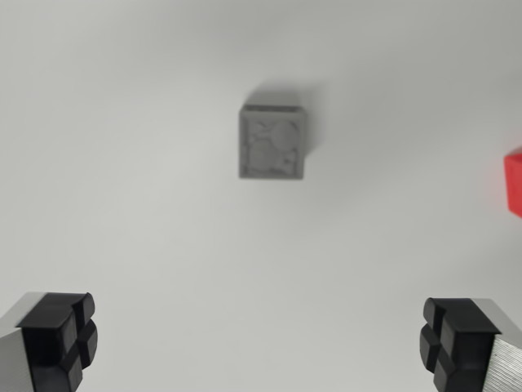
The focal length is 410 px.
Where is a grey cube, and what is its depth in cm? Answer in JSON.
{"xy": [271, 130], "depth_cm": 33.1}
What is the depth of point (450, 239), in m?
0.410
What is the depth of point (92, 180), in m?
0.398
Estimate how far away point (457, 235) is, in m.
0.408
